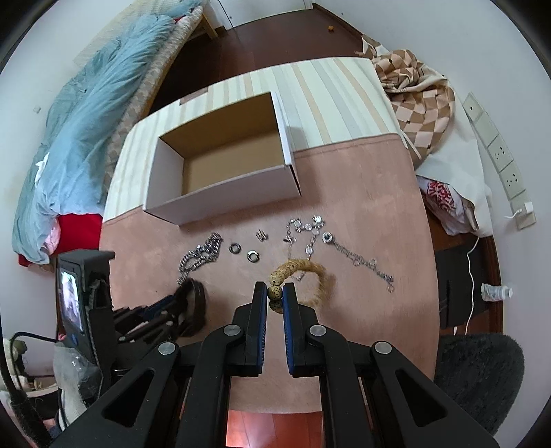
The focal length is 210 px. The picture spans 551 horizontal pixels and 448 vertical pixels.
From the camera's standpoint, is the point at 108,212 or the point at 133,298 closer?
the point at 133,298

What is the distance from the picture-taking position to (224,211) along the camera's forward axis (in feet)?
0.856

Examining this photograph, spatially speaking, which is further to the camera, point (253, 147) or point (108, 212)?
point (108, 212)

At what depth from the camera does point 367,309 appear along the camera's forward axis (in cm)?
19.9

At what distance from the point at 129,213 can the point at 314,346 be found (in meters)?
0.394

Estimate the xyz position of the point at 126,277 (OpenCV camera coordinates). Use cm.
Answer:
(-25.4, 7.5, 29.6)

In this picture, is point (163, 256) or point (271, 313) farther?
point (163, 256)

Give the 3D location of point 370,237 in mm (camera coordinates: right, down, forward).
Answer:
(106, 4, 216)

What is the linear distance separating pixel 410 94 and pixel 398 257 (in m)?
0.654

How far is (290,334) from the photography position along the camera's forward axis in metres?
0.078

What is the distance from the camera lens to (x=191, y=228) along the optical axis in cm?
27.9

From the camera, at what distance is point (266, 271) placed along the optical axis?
0.238 m

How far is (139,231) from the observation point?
0.310 meters

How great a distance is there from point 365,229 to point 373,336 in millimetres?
118

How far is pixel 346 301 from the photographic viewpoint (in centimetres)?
20.7

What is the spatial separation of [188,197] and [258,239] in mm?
94

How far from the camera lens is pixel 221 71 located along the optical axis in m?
1.096
